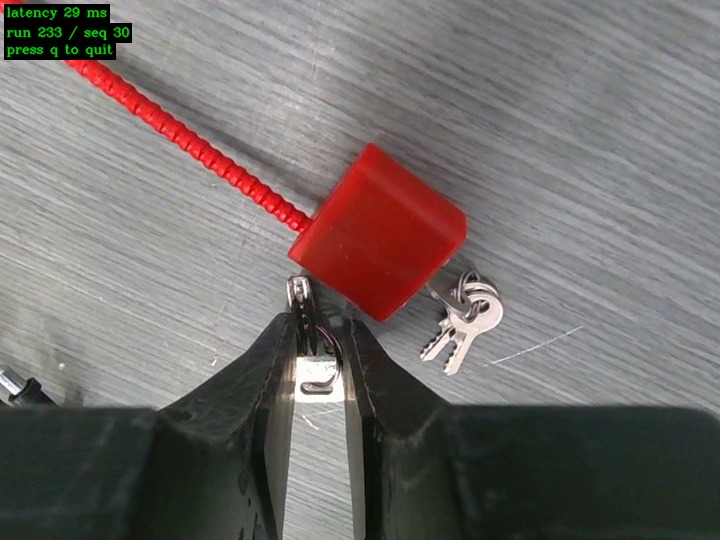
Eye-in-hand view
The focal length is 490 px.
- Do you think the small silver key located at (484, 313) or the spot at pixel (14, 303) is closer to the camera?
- the small silver key located at (484, 313)
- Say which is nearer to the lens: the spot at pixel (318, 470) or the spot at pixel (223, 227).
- the spot at pixel (223, 227)
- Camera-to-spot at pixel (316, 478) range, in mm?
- ~191 millimeters
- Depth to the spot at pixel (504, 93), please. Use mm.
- ~114 millimeters
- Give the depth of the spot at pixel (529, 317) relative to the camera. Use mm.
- ~143 millimeters
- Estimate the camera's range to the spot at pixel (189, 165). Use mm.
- ~130 millimeters
